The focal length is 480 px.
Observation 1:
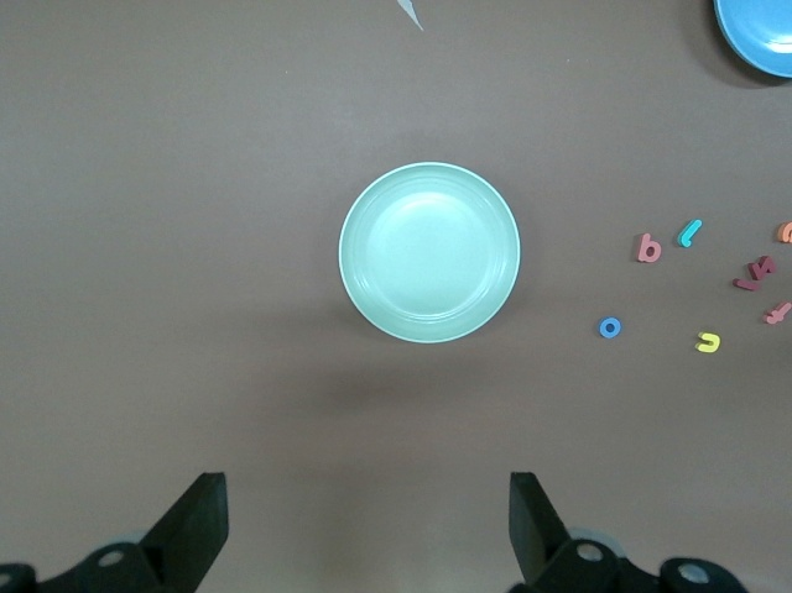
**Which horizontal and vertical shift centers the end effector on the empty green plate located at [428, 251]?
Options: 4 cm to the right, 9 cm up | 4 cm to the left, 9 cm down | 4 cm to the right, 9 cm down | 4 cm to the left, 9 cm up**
4 cm to the right, 9 cm up

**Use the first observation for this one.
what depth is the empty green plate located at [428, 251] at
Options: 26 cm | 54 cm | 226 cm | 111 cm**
54 cm

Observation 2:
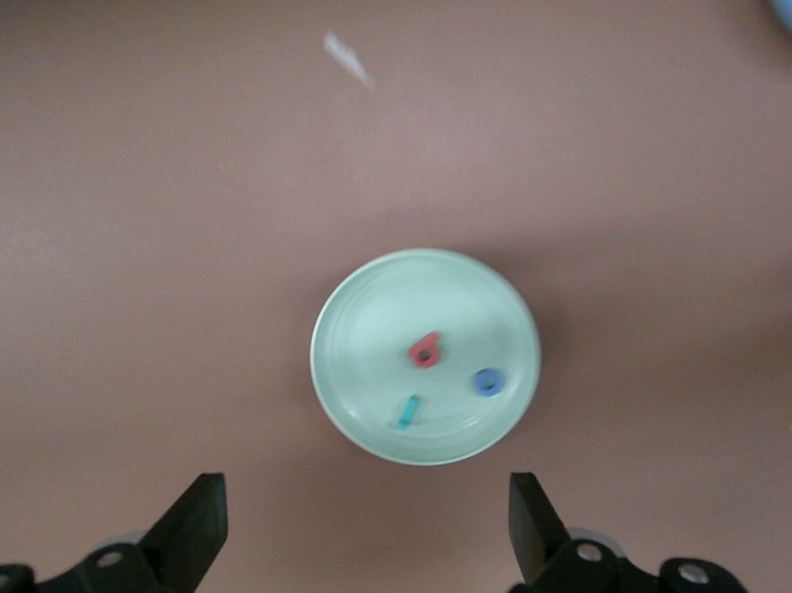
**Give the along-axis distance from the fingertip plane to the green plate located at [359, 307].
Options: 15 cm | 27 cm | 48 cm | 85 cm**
27 cm

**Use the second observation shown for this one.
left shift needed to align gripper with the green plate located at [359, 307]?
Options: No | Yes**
Yes

